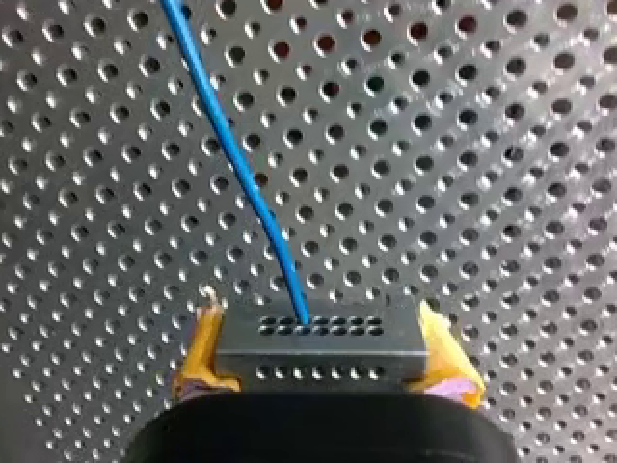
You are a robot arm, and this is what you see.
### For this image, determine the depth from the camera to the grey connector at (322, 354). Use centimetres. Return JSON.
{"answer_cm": 11.0}

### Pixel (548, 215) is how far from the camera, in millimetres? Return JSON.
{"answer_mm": 280}

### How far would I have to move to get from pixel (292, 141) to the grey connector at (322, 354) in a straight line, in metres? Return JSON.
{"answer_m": 0.182}

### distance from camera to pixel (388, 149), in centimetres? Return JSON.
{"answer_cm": 27.3}

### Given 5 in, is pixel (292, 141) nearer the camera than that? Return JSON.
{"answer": false}

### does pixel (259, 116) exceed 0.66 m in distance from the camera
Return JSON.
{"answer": false}

